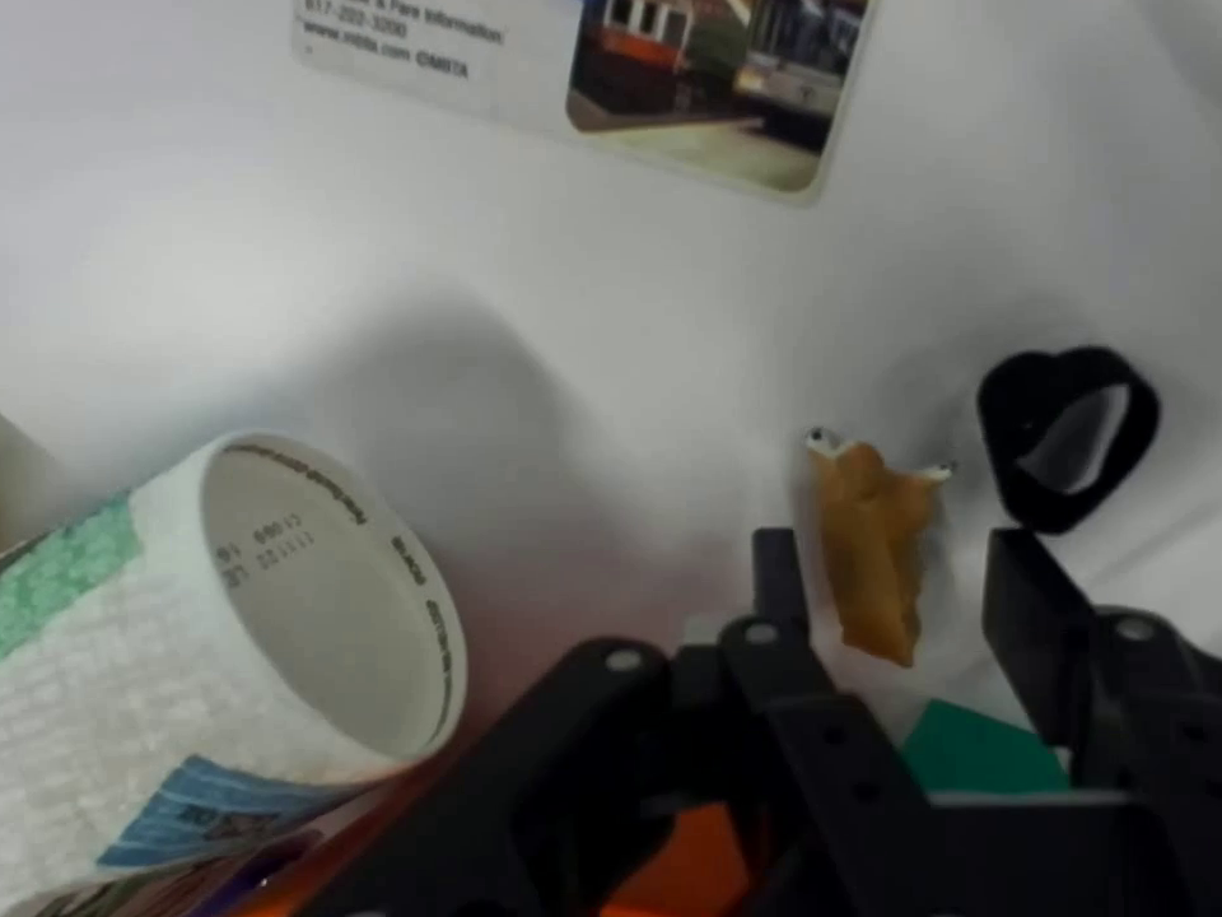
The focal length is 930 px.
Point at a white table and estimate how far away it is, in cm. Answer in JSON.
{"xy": [619, 319], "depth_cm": 16.4}
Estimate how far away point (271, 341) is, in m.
0.168
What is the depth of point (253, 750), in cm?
13.0
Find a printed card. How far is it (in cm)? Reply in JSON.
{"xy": [723, 75], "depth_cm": 14.7}
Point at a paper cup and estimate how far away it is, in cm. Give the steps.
Position in the image: (161, 648)
Endpoints: (69, 526), (227, 854)
Size in the image = sqrt((227 - 69)^2 + (854 - 526)^2) = 364 px
Real size ≈ 5.4 cm
Distance from the camera = focal length * real size / size in the image = 930 * 5.4 / 364 = 13.8 cm
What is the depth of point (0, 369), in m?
0.173
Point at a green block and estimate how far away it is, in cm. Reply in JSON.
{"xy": [982, 749], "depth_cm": 18.8}
